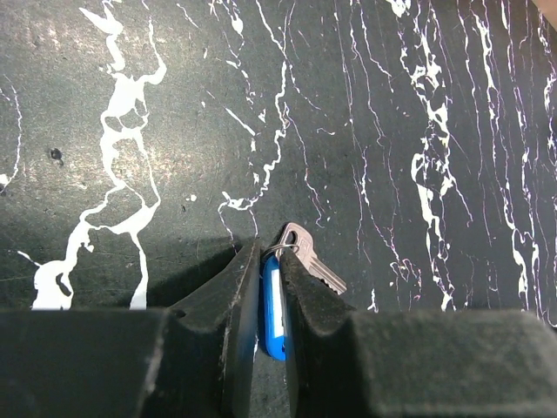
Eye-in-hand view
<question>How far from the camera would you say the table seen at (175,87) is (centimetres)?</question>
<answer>13.5 centimetres</answer>
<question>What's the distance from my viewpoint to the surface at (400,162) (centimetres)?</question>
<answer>22.0 centimetres</answer>
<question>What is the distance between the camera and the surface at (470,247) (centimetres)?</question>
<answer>26.9 centimetres</answer>
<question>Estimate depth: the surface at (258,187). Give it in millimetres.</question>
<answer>156 millimetres</answer>
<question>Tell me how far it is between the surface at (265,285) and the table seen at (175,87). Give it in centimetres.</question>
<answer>9.1 centimetres</answer>
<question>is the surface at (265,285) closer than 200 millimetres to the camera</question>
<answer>yes</answer>
